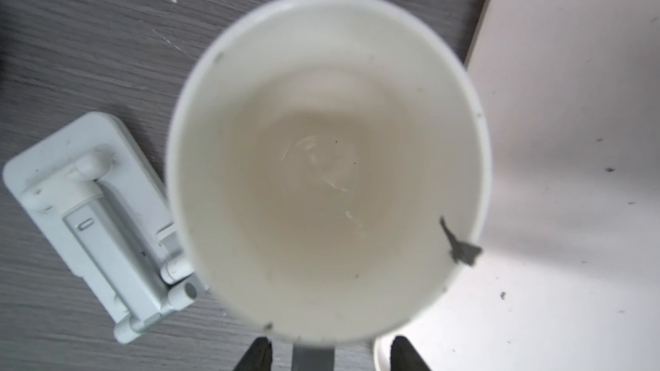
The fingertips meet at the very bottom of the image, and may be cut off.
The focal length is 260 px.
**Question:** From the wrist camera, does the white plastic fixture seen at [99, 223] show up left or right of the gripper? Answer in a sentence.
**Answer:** To grasp the white plastic fixture seen at [99, 223], the jaws have to slide left.

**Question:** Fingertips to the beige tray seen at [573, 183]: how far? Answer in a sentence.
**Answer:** The distance separating the beige tray seen at [573, 183] from the fingertips is 19.9 cm.

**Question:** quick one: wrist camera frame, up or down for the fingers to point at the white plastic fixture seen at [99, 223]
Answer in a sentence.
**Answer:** To line up on the white plastic fixture seen at [99, 223], the camera view shows the gripper should go up.

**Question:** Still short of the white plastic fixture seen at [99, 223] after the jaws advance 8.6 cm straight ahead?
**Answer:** No.

